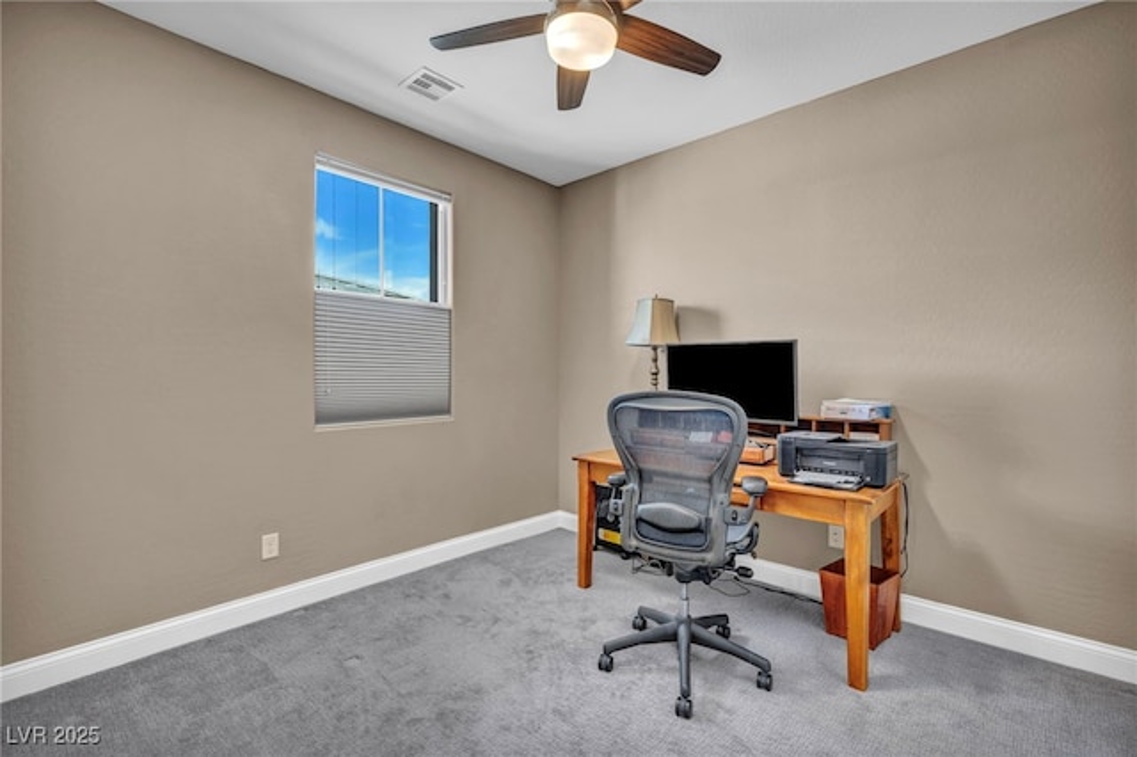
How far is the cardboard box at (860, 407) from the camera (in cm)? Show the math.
Edges: (820, 407), (893, 411)
Physical span: about 34.6 cm
Span in pixels = sqrt((893 - 820)^2 + (411 - 407)^2) = 73 px
Focal length: about 550 px
Depth = focal length * physical span / span in pixels = 550 * 34.6 / 73 = 260.7 cm
